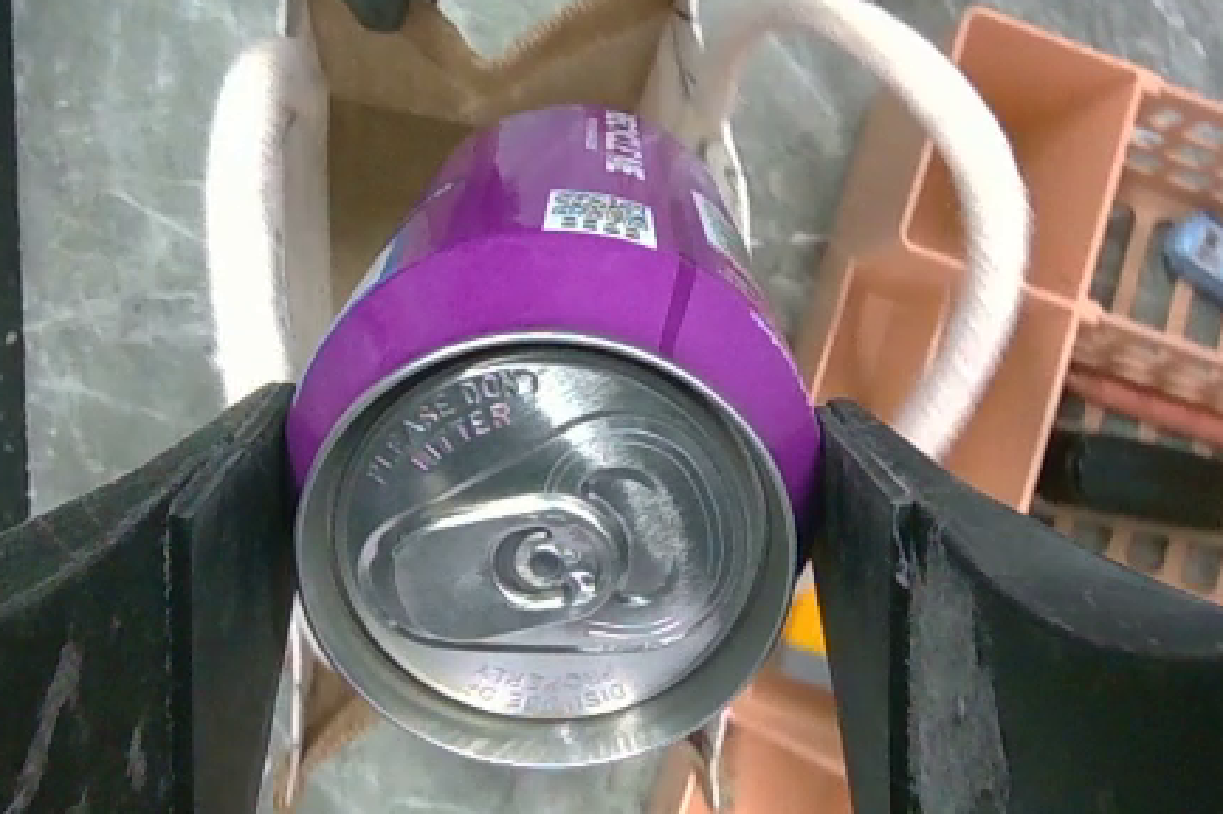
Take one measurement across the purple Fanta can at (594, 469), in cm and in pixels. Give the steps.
Physical size ~ 5.7 cm
Edges: (348, 306), (787, 598)
Size in pixels = sqrt((787 - 348)**2 + (598 - 306)**2) = 527 px
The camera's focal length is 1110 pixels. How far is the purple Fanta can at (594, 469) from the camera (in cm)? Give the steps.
Distance = focal length * physical size / size in pixels = 1110 * 5.7 / 527 = 12.0 cm
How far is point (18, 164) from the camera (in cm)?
40.5
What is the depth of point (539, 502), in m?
0.115
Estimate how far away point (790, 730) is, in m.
0.364
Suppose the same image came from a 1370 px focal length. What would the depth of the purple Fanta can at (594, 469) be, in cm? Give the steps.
Distance = focal length * physical size / size in pixels = 1370 * 5.7 / 527 = 14.8 cm
